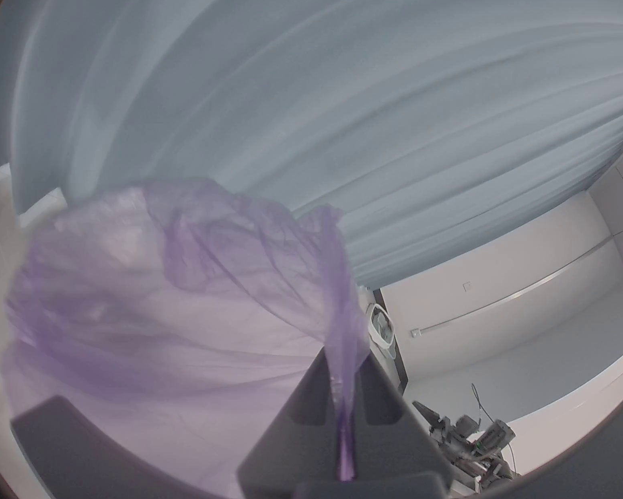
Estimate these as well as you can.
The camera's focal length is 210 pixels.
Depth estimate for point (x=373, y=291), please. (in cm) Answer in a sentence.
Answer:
Looking through the camera, point (x=373, y=291) is about 199.1 cm away.
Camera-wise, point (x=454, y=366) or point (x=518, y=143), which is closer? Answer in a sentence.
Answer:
Of the two, point (x=454, y=366) and point (x=518, y=143), the one nearest the camera is point (x=518, y=143).
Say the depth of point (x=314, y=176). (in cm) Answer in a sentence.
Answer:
The distance between the camera and point (x=314, y=176) comes out to 46.6 cm.
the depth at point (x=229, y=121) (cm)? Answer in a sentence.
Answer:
The estimated depth of point (x=229, y=121) from the camera is 29.7 cm.
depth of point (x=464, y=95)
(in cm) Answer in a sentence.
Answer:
Measured from the camera, point (x=464, y=95) is 28.8 cm away.
